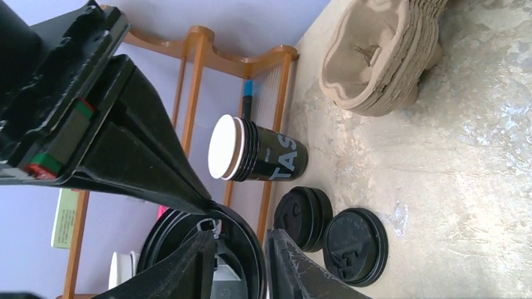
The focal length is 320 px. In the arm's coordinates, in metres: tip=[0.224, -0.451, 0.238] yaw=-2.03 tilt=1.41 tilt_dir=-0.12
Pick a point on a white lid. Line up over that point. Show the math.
White lid: pixel (223, 143)
Going straight down, the gripper lands at: (509, 263)
Gap right in the image ≈ -0.235 m
Gap up in the image ≈ 0.178 m
Image right, in the arm's axes = (cos(yaw), sin(yaw)) = (cos(-2.03), sin(-2.03)) = (-0.443, -0.896)
Image up, in the arm's axes = (-sin(yaw), cos(yaw)) = (0.896, -0.443)
Move = gap right × image right + gap up × image up = -0.235 × (-0.443, -0.896) + 0.178 × (0.896, -0.443) = (0.264, 0.132) m
Goal = tip + move = (0.224, -0.451) + (0.264, 0.132) = (0.488, -0.319) m
Distance to move = √(0.264² + 0.132²) = 0.295 m
Lined up already (within 0.02 m)? 0.295 ≥ 0.02, so no
